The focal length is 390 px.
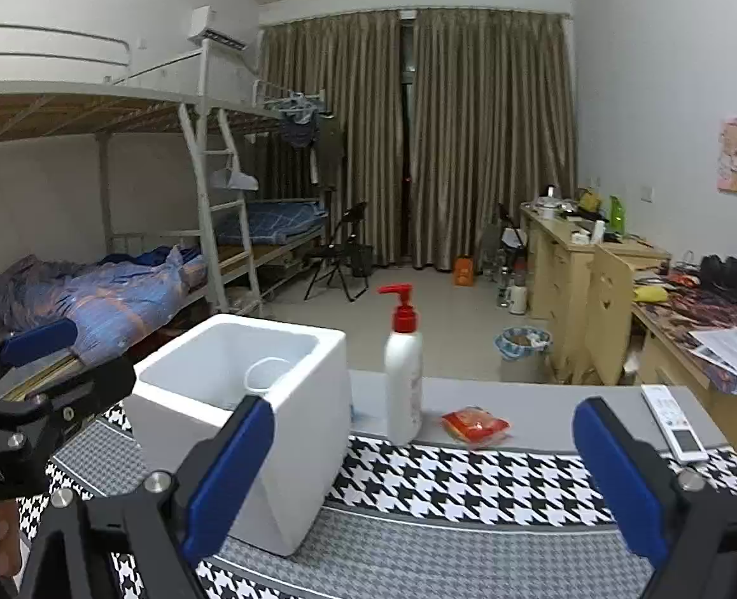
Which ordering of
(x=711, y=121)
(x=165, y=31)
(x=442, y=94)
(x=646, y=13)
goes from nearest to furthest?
(x=711, y=121) < (x=646, y=13) < (x=165, y=31) < (x=442, y=94)

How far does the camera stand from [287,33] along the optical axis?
3.527 m

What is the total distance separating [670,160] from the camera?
144.3 cm

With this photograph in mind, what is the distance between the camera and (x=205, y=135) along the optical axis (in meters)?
1.893

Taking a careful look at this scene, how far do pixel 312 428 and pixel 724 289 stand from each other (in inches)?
51.35

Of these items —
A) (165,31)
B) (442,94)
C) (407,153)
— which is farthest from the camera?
(407,153)

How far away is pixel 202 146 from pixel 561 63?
10.856ft

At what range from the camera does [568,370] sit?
5.820ft

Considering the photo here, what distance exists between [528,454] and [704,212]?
1550 mm

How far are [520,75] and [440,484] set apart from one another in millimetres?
3865

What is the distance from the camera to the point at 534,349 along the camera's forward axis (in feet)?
5.523

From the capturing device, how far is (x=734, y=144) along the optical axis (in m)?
0.883

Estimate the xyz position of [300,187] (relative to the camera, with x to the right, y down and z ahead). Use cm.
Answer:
(-74.3, -118.1, 401.5)

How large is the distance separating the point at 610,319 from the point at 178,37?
144.76 inches

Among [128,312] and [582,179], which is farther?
[582,179]

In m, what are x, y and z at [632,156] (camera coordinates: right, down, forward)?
(1.644, -0.912, 1.932)

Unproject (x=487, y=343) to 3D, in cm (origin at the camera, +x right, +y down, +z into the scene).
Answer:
(73.4, 27.7, 234.5)

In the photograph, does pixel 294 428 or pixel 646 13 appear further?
pixel 646 13

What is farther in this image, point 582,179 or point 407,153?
point 407,153

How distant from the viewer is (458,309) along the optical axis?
2898mm

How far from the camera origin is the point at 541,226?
2.308m

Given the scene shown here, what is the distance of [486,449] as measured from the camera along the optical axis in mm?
438

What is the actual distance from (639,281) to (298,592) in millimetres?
1220
